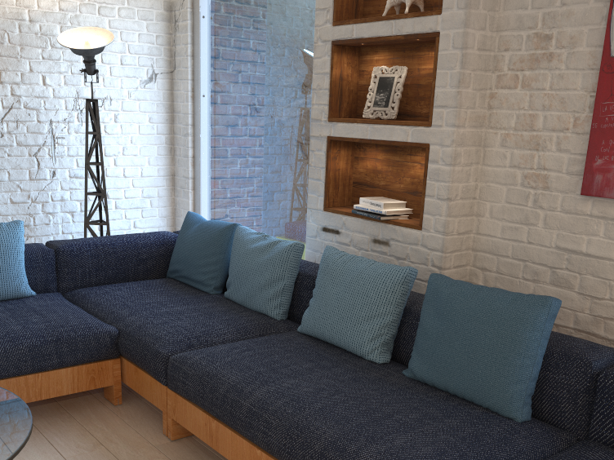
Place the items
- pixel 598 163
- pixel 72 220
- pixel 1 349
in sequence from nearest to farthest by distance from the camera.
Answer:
pixel 598 163
pixel 1 349
pixel 72 220

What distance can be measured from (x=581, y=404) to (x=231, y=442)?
123 cm

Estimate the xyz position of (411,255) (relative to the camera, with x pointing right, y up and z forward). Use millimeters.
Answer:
(473, -120, 3241)

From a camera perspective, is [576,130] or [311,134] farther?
[311,134]

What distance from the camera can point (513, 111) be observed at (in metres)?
3.00

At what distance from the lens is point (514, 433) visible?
7.28 feet

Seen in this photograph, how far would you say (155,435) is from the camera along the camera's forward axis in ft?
9.87

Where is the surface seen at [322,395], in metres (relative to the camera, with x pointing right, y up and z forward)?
(0.06, -0.58, 2.43)

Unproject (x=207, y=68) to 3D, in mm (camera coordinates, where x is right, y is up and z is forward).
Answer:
(-675, 1081, 5021)

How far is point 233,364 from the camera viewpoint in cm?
273

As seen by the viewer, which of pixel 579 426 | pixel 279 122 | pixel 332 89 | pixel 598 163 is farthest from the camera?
pixel 279 122

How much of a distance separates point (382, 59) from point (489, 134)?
746 mm

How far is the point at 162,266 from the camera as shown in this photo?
4.21 m

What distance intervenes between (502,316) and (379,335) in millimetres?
580

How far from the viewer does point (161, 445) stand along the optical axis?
2910 mm

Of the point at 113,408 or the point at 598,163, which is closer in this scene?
the point at 598,163

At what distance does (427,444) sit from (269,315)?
4.75 feet

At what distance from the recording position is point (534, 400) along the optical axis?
7.88ft

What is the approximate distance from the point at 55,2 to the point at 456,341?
11.5 feet

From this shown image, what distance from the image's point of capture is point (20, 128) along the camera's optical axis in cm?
462

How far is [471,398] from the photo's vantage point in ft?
7.90

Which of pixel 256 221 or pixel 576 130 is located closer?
pixel 576 130

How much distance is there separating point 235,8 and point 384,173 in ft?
5.79
